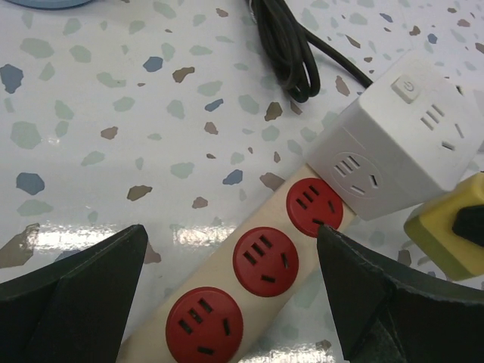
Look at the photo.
For a person standing opposite the camera and facing it, which side of the power strip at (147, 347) is the yellow plug on from their point of view, right or left? Return JSON. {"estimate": "left"}
Moving sideways, through which edge could the power strip leave the frame after the shorter trip: right or left? Return JSON. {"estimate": "left"}
Should a hand pushing the yellow plug toward the gripper rest on its right side, camera's view? Return JSON. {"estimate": "yes"}
